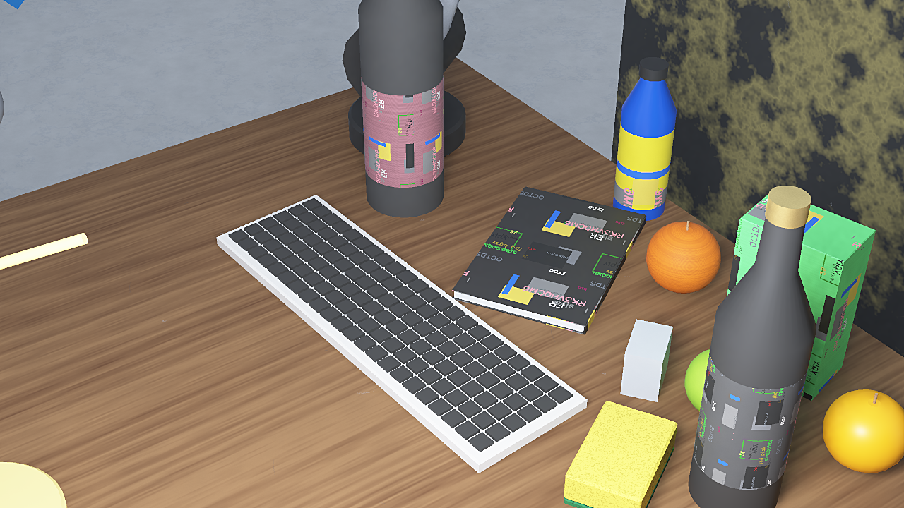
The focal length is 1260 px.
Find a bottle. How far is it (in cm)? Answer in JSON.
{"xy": [756, 369], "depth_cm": 94.9}
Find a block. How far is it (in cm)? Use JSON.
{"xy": [646, 360], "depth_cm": 114.1}
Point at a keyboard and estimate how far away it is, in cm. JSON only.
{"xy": [404, 331], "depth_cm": 121.9}
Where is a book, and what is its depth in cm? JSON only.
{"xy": [551, 259], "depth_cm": 132.3}
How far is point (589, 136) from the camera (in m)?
3.161
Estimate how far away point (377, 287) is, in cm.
127.5
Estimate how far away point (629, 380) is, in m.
1.161
